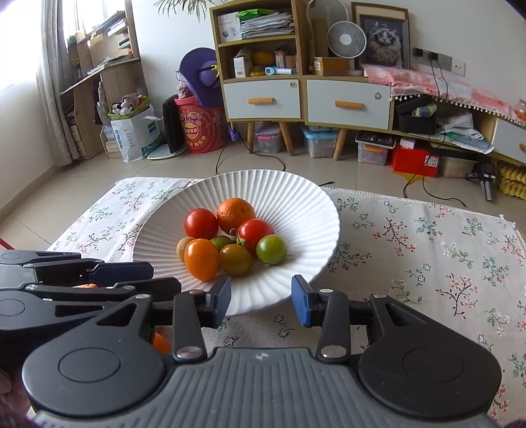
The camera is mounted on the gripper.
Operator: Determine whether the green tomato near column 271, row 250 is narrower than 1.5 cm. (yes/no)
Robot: no
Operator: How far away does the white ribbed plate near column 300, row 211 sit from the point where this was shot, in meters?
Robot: approximately 0.261 m
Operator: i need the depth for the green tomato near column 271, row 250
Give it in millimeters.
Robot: approximately 210 mm
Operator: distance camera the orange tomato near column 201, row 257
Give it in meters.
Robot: approximately 0.203 m
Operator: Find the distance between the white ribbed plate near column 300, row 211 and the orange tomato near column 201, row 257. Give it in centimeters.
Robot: approximately 11.7 cm
